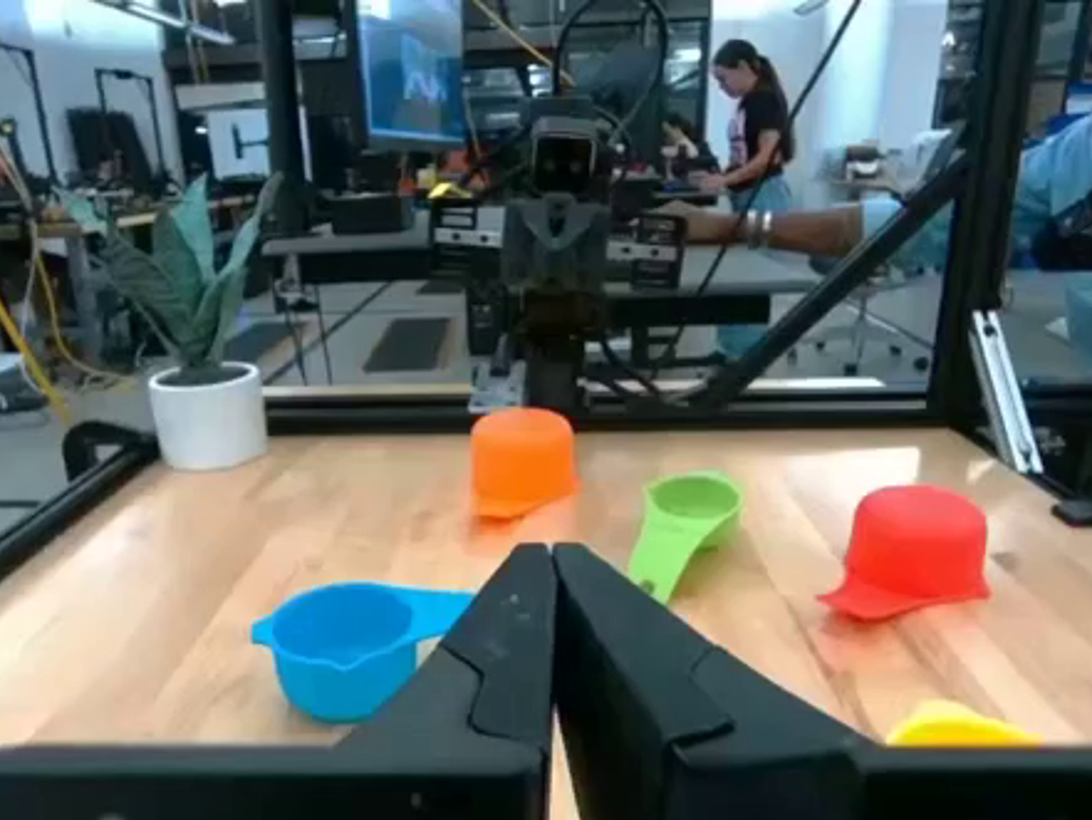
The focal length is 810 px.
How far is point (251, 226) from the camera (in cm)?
68.8
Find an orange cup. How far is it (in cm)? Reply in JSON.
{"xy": [523, 437], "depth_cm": 58.9}
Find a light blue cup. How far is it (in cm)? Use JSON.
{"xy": [340, 632], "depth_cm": 41.1}
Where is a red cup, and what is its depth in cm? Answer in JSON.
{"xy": [919, 536], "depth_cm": 45.2}
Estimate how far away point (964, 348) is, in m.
0.706
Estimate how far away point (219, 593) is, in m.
0.498
